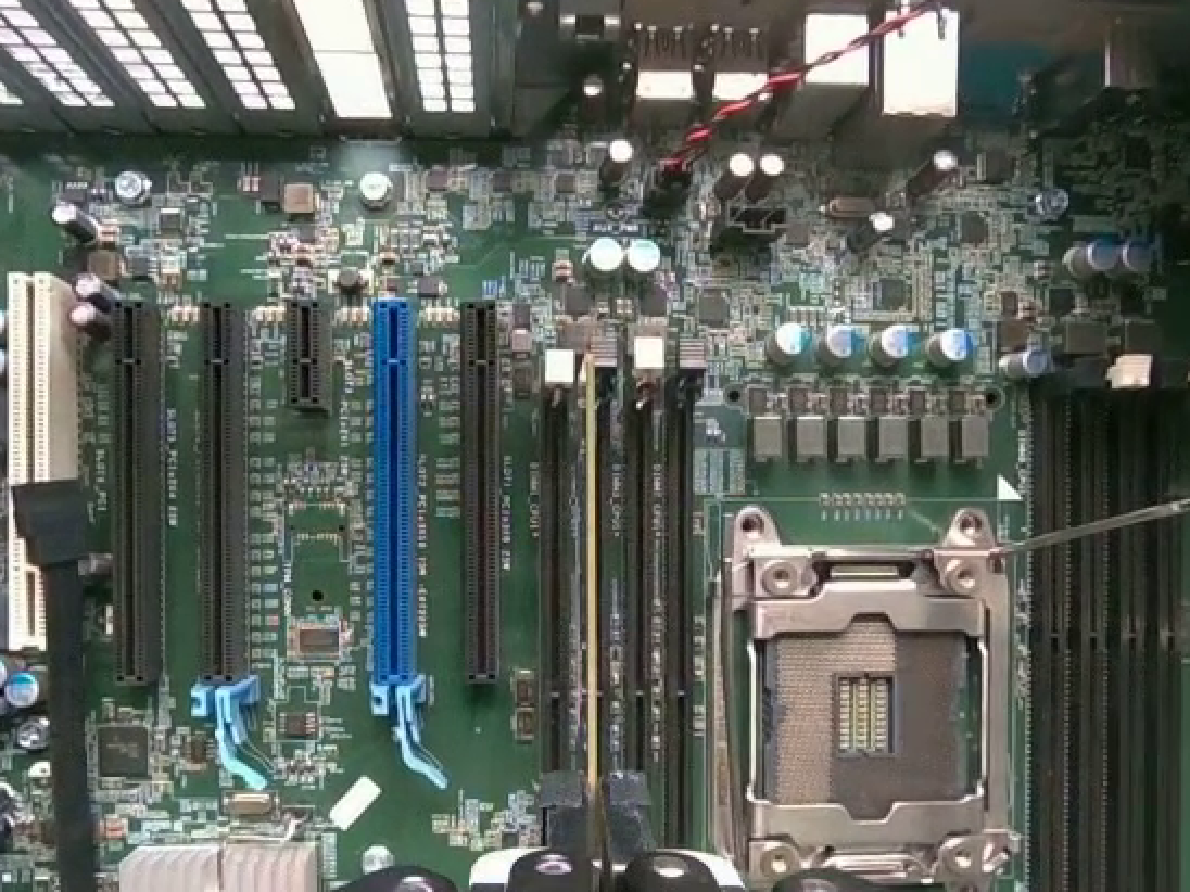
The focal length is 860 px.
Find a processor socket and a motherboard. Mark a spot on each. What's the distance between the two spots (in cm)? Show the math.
Processor socket: pixel (878, 645), depth ≈ 21.1 cm
Motherboard: pixel (517, 472), depth ≈ 21.1 cm
Gap in the image plane ≈ 9.9 cm
Depth gap = 21.1 − 21.1 = 0.0 cm
Total distance = √(gap in the image plane² + depth gap²) = √(9.9² + 0.0²) = 9.9 cm
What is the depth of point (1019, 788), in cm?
21.7
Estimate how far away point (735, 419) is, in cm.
21.3
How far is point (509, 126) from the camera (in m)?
0.207
